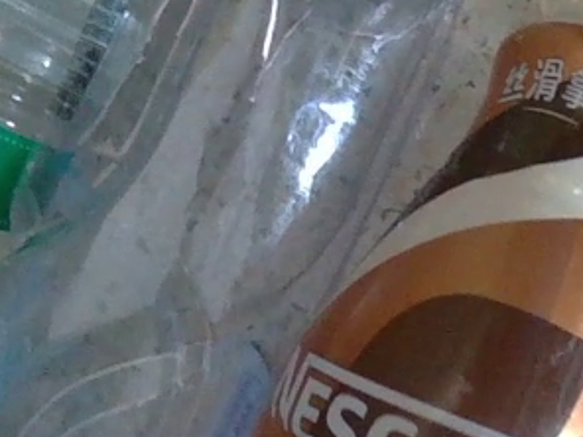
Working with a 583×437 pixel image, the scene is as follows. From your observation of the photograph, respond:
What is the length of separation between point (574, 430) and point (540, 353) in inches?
0.45

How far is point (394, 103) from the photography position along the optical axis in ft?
0.483

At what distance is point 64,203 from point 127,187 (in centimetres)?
1.1

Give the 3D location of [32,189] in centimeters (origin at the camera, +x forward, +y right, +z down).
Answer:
(13.7, -4.2, -0.4)

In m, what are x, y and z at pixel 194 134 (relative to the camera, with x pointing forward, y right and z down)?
(0.134, -0.016, -0.014)

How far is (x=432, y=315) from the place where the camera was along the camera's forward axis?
4.10 inches

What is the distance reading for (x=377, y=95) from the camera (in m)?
0.144

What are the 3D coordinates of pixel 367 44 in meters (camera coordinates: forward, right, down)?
(0.140, 0.014, -0.031)

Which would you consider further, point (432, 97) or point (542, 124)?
point (432, 97)

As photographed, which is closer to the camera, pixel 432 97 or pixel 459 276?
pixel 459 276

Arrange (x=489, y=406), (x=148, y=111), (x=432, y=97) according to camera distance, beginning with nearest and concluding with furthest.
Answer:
(x=489, y=406) < (x=148, y=111) < (x=432, y=97)

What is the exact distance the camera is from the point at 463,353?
10.0cm

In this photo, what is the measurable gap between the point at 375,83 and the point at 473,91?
2.4 centimetres

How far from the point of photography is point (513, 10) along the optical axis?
15.2 centimetres

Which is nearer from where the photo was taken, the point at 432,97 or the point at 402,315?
the point at 402,315

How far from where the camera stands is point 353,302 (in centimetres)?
11.2

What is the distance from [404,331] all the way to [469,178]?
0.026 meters

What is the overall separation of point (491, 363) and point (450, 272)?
0.047 ft

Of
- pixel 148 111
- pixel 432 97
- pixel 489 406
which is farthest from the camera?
pixel 432 97

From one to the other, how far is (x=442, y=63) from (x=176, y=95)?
0.054 metres

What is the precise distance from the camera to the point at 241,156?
5.39 inches

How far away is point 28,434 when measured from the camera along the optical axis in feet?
0.448

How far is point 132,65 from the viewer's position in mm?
133
